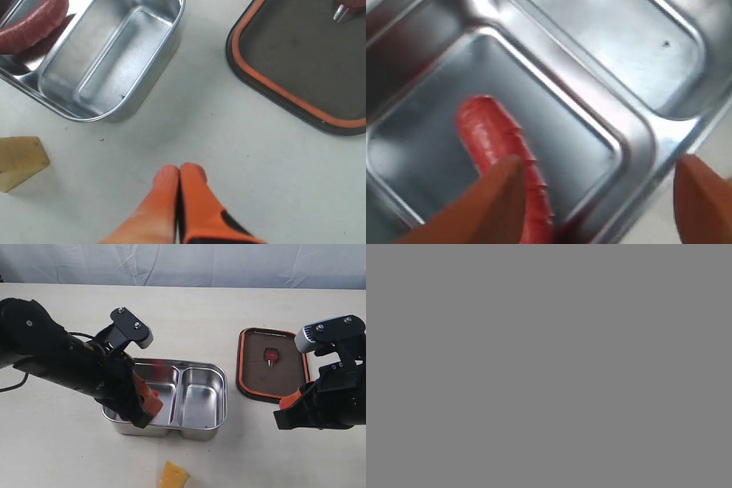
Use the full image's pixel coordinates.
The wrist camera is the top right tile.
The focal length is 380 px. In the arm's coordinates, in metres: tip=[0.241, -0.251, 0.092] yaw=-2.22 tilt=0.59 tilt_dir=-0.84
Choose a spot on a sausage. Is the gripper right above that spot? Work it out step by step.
Sausage: pixel (484, 131)
Where the gripper would land: (575, 177)
Offset right in the image: about -0.050 m
Offset up in the image: about 0.023 m
Image right, in the arm's axes = (cos(yaw), sin(yaw)) = (cos(-2.22), sin(-2.22)) = (-0.605, -0.797)
Image up, in the arm's axes = (-sin(yaw), cos(yaw)) = (0.797, -0.605)
Move = offset right * image right + offset up * image up = -0.050 * (-0.605, -0.797) + 0.023 * (0.797, -0.605) = (0.049, 0.026) m
Target = tip + move = (0.241, -0.251) + (0.049, 0.026) = (0.290, -0.225) m
Distance to move = sqrt(0.049^2 + 0.026^2) = 0.055 m
Lined up (within 0.02 m)? 0.055 >= 0.02, so no
